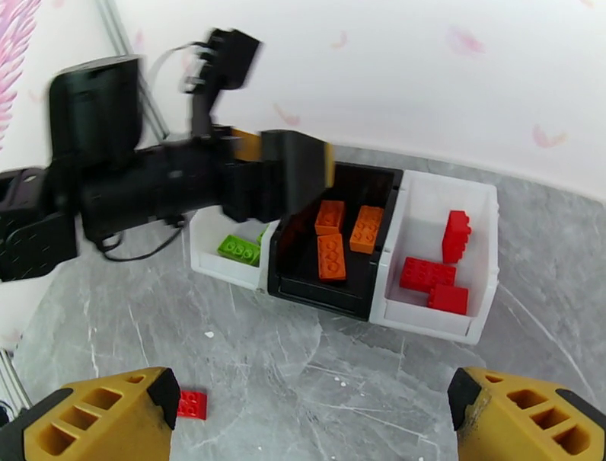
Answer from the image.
Operator: So how far away from us is pixel 139,330 in this picture?
Robot: 0.397 m
Operator: closer to camera: pixel 64,196 or pixel 468,317?
Robot: pixel 64,196
Operator: What's the depth to pixel 95,15?
Robot: 0.485 m
Operator: Distance between pixel 468,317 and pixel 64,196 please
Robot: 0.352 m
